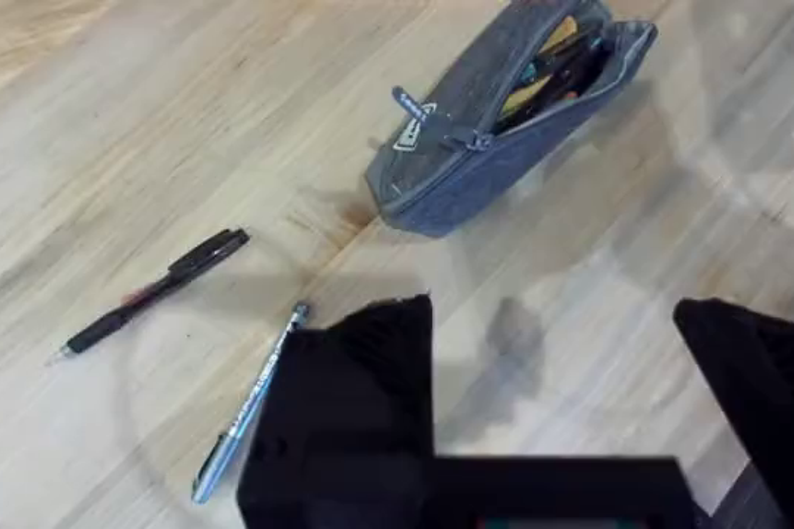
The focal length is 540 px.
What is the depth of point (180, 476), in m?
0.348
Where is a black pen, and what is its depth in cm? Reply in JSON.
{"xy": [227, 241], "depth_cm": 36.1}
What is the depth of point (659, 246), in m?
0.446
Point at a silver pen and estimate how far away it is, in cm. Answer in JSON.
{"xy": [230, 438], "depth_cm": 35.1}
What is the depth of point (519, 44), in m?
0.333
